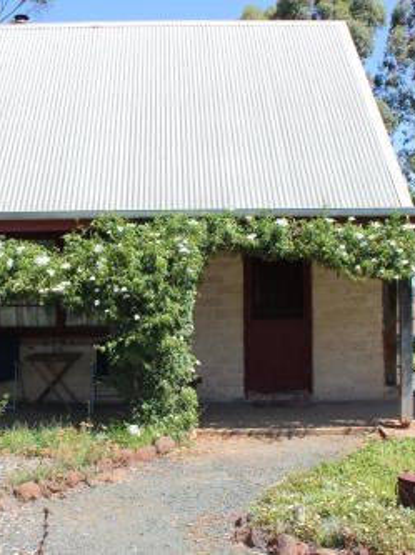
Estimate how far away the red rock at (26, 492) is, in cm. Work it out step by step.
Edges: (13, 491), (42, 491)
True size ≈ 23.9 cm
Apparent size = 42 − 13 = 29 px
Focal length ≈ 790 px
Distance = focal length × true size ÷ apparent size = 790 × 23.9 ÷ 29 = 651.1 cm
